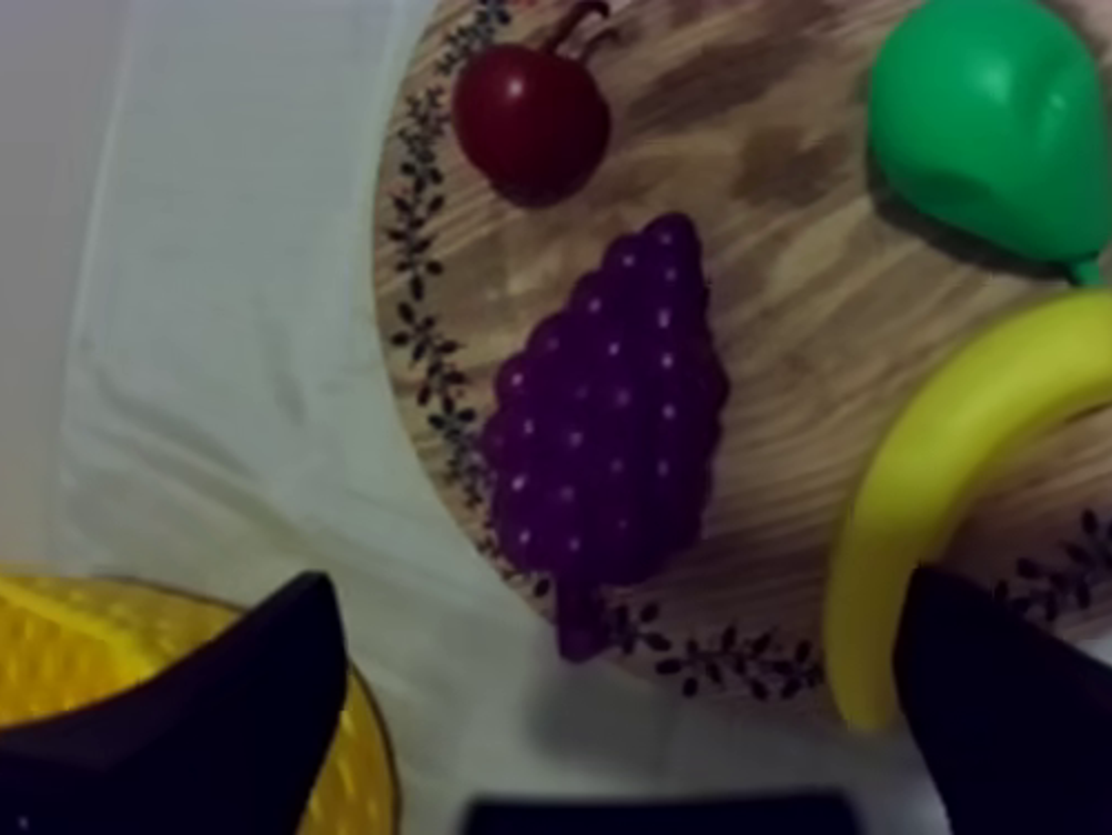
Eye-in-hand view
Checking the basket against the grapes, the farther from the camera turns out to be the basket.
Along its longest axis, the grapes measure 13.1 cm.
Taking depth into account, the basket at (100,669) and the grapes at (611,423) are 36.9 cm apart.
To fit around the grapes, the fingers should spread 6.8 cm.
